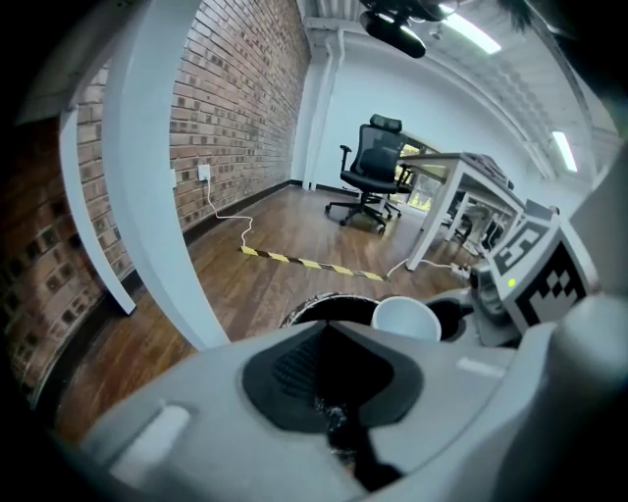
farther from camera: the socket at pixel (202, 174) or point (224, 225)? Point (224, 225)
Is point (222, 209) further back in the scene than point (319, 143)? No
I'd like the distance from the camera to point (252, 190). 125.9 cm
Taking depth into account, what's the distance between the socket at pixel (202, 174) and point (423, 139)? 297.3 cm
